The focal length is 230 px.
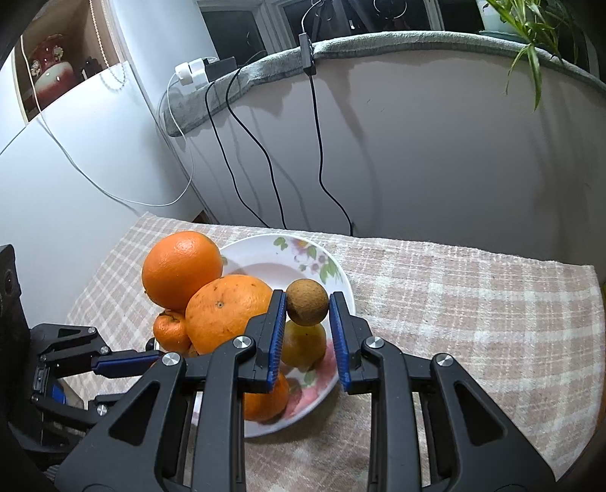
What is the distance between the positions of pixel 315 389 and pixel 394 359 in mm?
71

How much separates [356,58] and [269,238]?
261mm

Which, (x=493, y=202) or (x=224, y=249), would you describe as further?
(x=493, y=202)

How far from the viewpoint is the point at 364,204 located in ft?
1.388

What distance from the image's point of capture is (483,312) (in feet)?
0.450

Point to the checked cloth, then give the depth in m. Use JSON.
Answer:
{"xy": [454, 303], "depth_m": 0.152}

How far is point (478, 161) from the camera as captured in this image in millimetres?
260

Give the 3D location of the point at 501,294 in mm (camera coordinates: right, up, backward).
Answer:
(164, -46, -139)

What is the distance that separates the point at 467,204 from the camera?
31.7cm

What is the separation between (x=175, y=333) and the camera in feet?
0.494

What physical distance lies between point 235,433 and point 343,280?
131 mm

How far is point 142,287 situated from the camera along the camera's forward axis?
282 mm

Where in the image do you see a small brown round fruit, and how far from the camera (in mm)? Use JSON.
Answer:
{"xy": [306, 302], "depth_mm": 116}

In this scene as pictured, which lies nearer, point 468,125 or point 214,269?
point 214,269

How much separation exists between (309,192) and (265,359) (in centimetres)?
41.3

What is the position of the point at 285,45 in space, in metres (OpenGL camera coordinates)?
(-0.092, 0.915, -0.820)

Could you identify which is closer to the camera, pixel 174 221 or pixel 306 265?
pixel 306 265

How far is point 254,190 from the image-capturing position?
52.6 centimetres

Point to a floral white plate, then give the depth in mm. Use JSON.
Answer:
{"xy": [272, 253], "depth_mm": 216}

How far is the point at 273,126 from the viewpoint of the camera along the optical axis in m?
0.376
